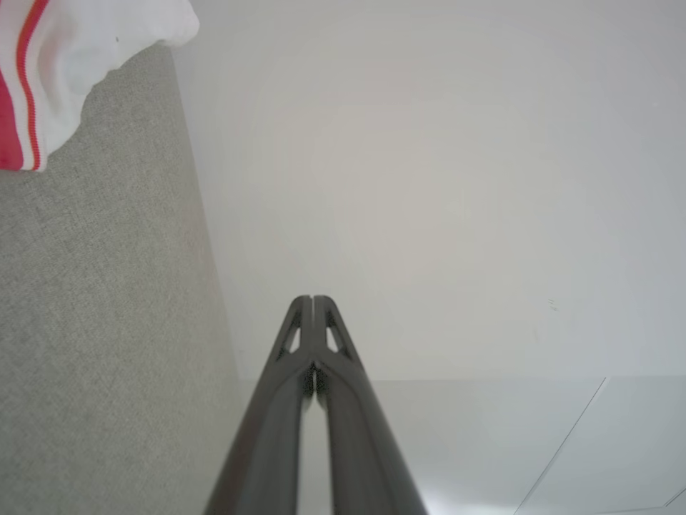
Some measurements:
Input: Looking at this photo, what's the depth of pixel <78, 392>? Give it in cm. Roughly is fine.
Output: Its depth is about 18 cm.
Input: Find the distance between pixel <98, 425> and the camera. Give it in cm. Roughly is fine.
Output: 20 cm from the camera.
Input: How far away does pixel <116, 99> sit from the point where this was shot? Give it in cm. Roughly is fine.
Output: Somewhere near 22 cm.
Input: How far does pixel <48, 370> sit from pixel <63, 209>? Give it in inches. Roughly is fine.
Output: Looks like 3 in.
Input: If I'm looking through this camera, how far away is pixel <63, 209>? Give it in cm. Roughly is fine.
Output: 17 cm or so.
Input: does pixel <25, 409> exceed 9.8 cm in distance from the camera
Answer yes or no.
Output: yes
